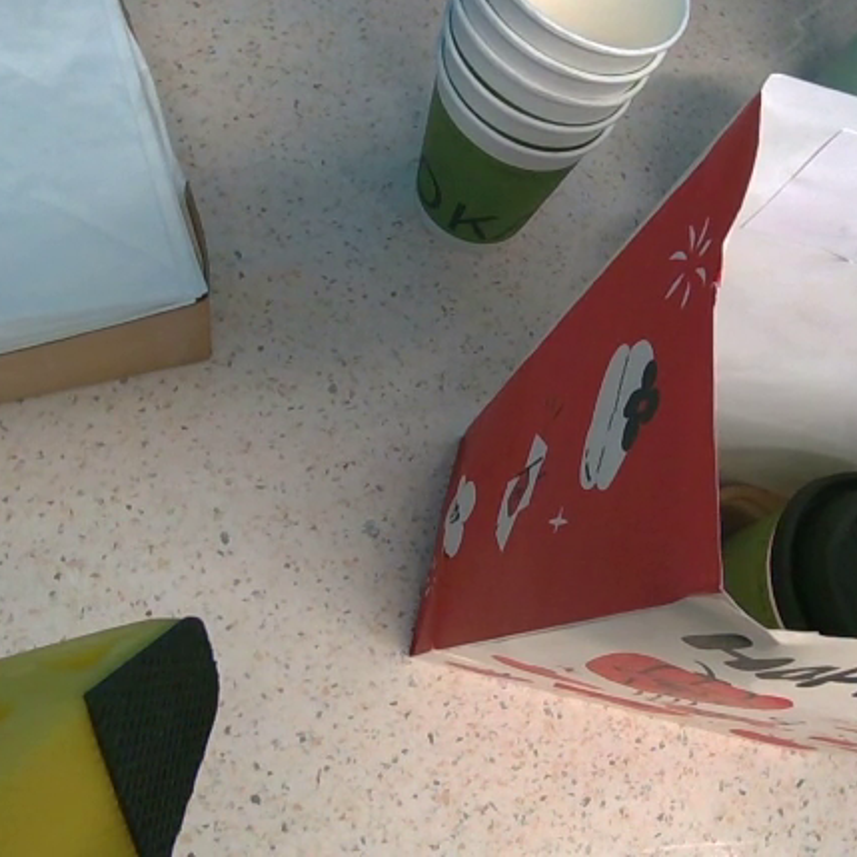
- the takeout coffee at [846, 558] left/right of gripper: Right.
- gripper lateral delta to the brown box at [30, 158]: 208 mm left.
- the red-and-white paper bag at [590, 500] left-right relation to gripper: Right.
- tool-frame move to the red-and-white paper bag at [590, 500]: 12 mm right, 40 mm down, 87 mm forward.
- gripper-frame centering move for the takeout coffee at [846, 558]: 115 mm right, 120 mm down.
